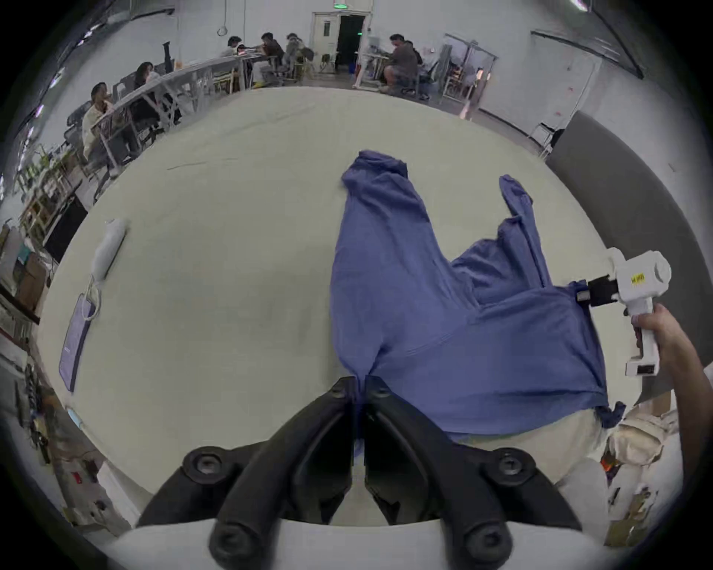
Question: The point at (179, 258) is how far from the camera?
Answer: Somewhere near 0.220 metres.

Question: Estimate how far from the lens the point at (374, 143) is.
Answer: Somewhere near 0.414 metres.

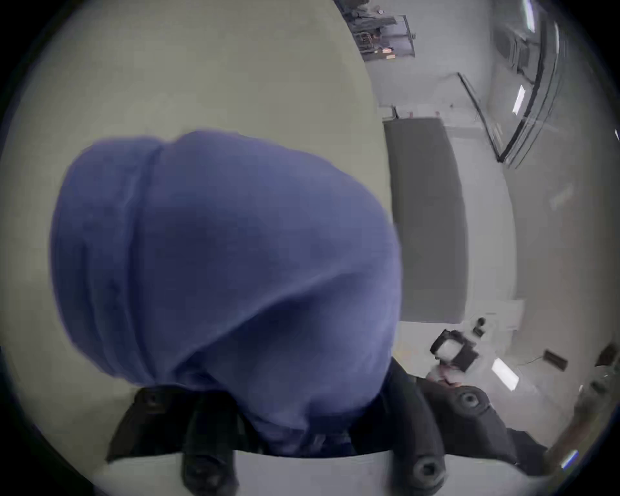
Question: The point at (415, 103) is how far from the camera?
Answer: Somewhere near 5.244 metres.

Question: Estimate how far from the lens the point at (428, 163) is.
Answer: Somewhere near 0.978 metres.

